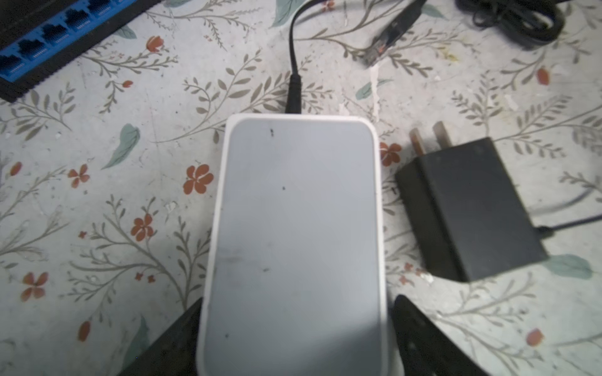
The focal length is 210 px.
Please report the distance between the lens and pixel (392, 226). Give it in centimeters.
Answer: 10.7 cm
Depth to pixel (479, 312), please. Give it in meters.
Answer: 0.097 m
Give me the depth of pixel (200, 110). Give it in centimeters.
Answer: 12.5 cm
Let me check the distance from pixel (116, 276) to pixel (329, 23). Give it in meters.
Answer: 0.182 m
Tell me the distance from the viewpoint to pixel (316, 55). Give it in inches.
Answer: 5.1 in
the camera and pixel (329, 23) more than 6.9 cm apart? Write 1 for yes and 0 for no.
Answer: 1
